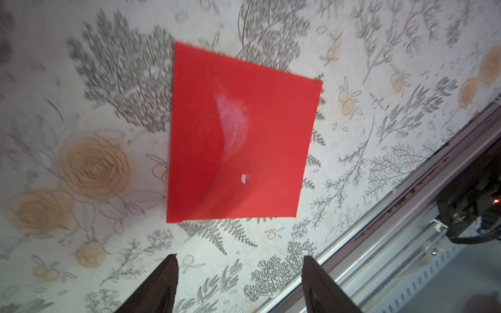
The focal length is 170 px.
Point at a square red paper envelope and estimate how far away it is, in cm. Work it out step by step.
Pixel: (244, 108)
Edge pixels: (171, 132), (310, 139)
Span in pixels = √((310 − 171)² + (139 − 132)²) = 139 px
Actual span ≈ 10.5 cm
Distance from the camera = focal length × actual span ÷ span in pixels = 170 × 10.5 ÷ 139 = 12.8 cm
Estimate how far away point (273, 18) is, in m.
0.12
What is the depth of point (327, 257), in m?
0.18
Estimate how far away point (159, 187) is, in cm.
12.0
